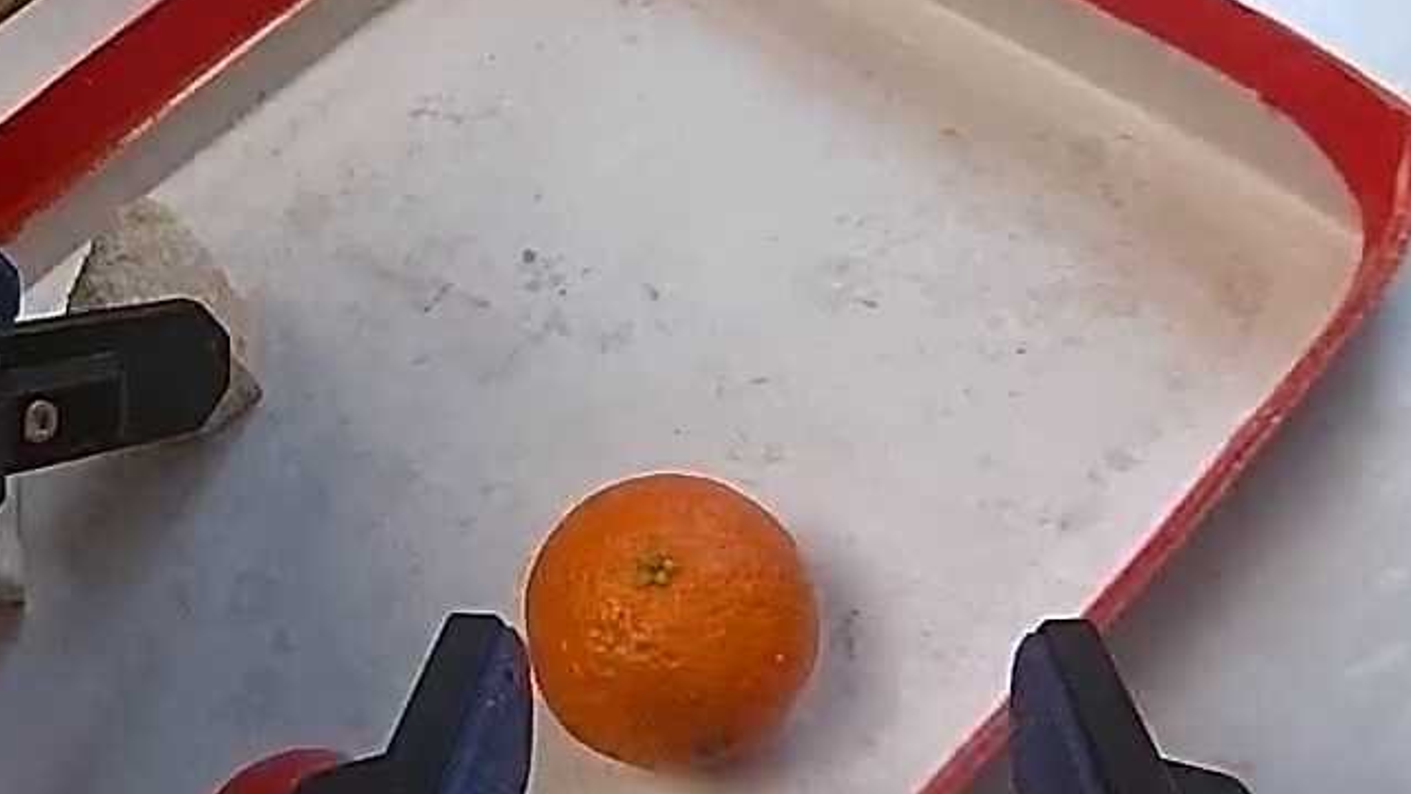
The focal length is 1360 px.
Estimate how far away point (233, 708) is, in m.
0.18
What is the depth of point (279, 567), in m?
0.20
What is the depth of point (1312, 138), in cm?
20.0
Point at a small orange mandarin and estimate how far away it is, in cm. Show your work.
Location: (671, 591)
Opposite edges: (670, 474), (670, 768)
Apparent span = 768 − 474 = 294 px
True span ≈ 3.6 cm
Depth = focal length × true span ÷ apparent span = 1360 × 3.6 ÷ 294 = 16.7 cm
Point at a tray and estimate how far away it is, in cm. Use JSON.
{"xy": [644, 111], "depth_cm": 24.6}
